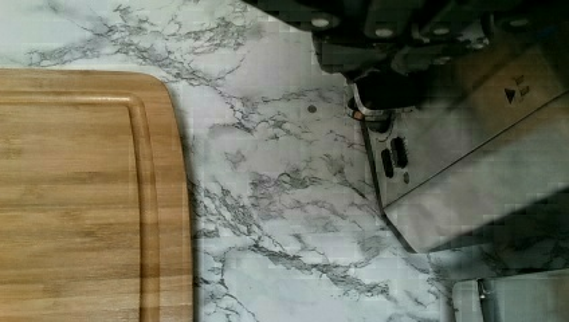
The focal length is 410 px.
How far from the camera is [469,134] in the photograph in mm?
161

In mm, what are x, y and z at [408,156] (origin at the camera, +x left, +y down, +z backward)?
(-59, 0, -208)

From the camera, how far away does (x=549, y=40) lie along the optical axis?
0.404 ft

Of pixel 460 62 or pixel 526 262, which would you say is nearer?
pixel 460 62

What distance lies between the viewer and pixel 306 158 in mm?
274

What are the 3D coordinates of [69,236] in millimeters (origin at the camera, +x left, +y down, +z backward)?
(116, 42, -217)

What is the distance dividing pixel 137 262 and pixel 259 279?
0.069 meters

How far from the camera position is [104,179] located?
230 mm

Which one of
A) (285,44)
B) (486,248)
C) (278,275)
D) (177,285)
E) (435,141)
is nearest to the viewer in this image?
(435,141)

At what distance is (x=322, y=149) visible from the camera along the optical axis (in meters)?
0.279

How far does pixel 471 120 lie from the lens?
15.9cm

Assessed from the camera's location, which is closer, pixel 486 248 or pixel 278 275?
pixel 278 275

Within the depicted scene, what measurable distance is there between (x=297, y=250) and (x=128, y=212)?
0.327ft

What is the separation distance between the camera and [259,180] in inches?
10.40

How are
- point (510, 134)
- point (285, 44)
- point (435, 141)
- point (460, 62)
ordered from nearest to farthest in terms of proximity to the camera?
point (510, 134) → point (460, 62) → point (435, 141) → point (285, 44)

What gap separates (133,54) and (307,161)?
0.458ft

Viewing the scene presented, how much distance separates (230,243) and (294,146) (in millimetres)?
76

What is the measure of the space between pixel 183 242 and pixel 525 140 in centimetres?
17.0

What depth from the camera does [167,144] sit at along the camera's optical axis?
243mm

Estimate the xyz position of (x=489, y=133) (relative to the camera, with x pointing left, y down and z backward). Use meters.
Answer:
(-0.072, -0.008, -0.150)

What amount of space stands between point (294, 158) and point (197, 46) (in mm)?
106

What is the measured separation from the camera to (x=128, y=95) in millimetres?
250
